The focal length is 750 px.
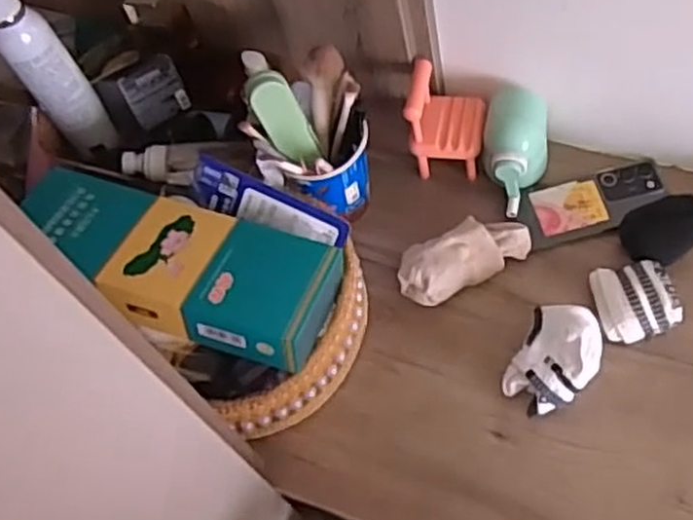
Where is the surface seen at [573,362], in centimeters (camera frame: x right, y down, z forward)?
(19.1, 8.5, 61.7)

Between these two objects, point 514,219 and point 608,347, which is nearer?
point 608,347

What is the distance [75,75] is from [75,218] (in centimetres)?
18.3

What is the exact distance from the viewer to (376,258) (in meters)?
0.758

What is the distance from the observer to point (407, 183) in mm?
788

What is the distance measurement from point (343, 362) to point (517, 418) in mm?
158

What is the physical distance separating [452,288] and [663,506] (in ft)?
0.825

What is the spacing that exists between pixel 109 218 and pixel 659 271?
47.5 cm

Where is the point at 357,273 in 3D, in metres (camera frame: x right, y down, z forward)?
(0.014, 0.011, 0.693)

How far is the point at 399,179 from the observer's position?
2.585ft

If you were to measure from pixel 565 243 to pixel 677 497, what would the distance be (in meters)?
0.244

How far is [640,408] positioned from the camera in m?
0.624

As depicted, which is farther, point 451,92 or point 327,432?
point 451,92

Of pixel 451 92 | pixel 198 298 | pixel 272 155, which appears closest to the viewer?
pixel 198 298

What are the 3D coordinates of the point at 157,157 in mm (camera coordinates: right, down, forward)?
(-173, -99, 733)

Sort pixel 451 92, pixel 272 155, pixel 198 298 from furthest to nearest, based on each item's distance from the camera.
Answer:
pixel 451 92 → pixel 272 155 → pixel 198 298

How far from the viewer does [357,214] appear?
77.1 centimetres

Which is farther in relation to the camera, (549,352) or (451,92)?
(451,92)

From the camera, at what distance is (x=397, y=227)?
0.775 m

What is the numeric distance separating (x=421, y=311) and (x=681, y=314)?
9.31 inches

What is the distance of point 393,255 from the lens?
0.760m

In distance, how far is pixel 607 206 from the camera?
0.721m

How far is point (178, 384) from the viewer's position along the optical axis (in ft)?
1.684
